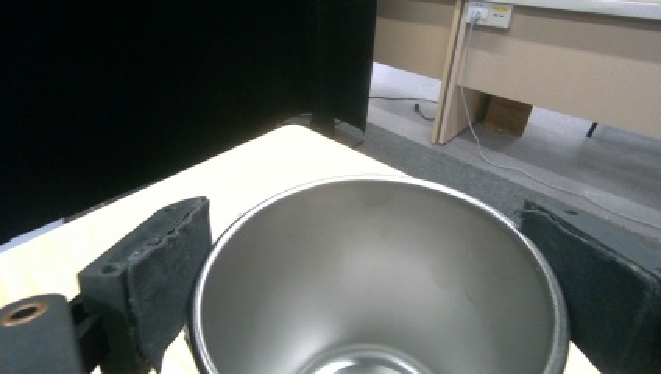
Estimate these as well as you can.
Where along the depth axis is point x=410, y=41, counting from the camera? Around 1662 mm.
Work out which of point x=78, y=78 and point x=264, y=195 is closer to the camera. Point x=264, y=195.
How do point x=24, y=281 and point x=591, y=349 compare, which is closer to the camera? Point x=591, y=349.
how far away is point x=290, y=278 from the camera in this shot Around 103 mm.
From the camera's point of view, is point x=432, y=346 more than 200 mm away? No.
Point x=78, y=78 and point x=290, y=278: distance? Around 887 mm.
